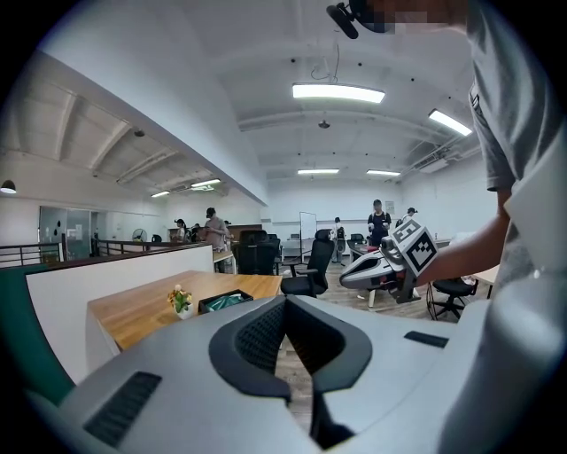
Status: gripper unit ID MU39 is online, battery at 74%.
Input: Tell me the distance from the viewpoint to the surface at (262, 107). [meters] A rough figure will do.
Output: Around 2.1m.
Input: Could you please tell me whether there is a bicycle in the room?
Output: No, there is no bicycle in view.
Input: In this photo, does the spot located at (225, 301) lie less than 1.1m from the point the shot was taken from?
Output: Yes
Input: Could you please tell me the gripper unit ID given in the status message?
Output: The gripper unit ID is MU39.
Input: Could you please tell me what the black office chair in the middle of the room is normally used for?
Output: Sitting on
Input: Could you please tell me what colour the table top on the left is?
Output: Light wood brown
